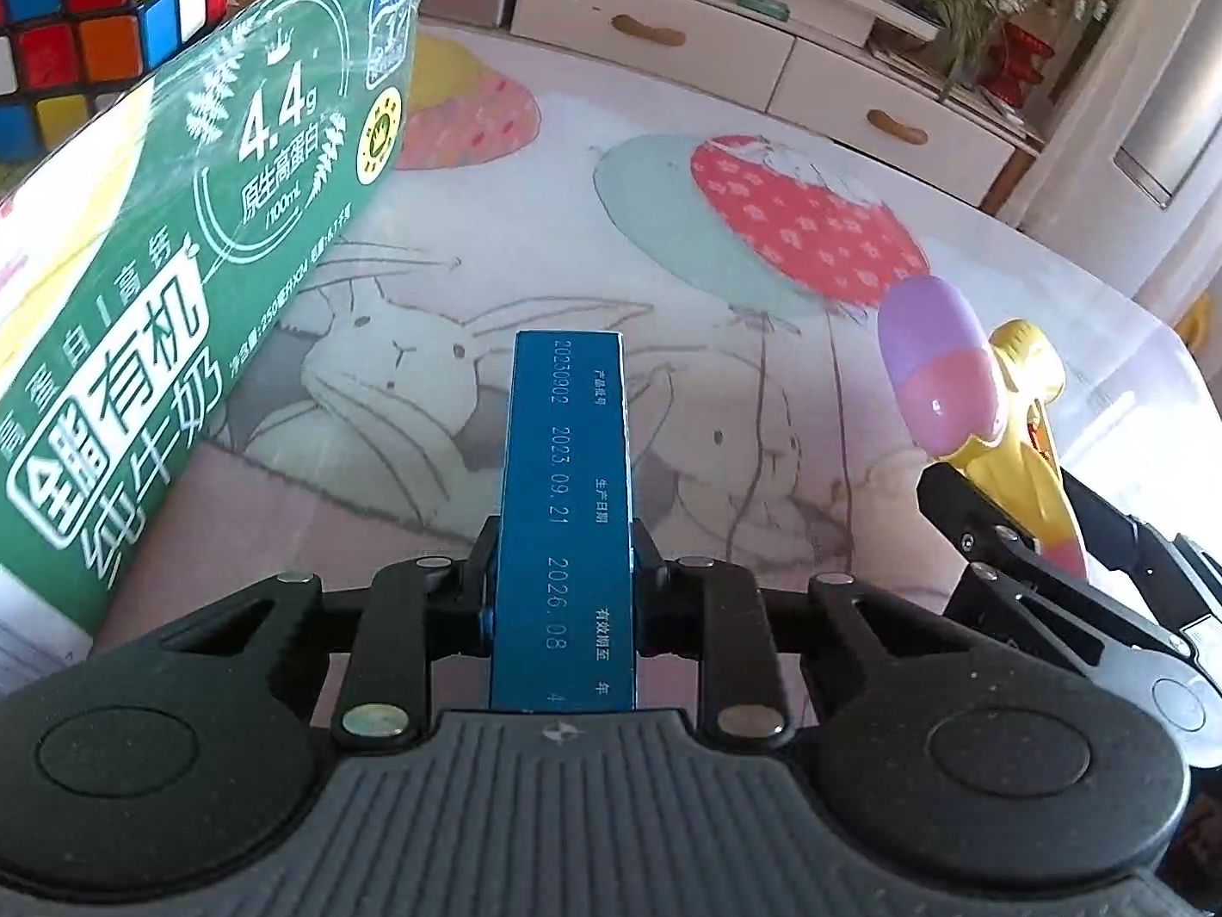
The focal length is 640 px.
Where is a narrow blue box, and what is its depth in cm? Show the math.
Location: (564, 489)
Opposite edges: (499, 521), (633, 519)
Span in pixels = sqrt((633 - 499)**2 + (521 - 519)**2) = 134 px
Physical span ~ 2.4 cm
Depth = focal length * physical span / span in pixels = 640 * 2.4 / 134 = 11.5 cm
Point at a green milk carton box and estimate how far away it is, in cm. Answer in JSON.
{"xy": [130, 317], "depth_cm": 10.6}
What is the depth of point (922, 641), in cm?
7.2
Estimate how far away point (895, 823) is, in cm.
4.1
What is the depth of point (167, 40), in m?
0.093
